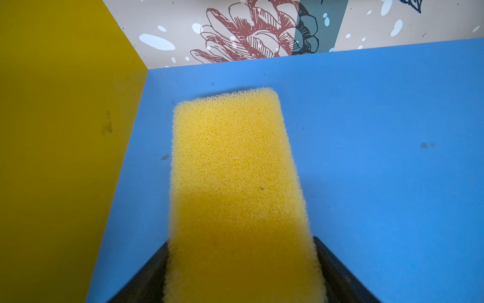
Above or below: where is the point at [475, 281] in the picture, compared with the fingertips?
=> below
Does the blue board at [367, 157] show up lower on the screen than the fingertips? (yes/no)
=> no
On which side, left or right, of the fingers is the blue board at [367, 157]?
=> right
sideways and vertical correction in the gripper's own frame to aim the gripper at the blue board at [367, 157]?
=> right by 0.086 m and up by 0.030 m
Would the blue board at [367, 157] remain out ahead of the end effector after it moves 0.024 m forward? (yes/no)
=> yes
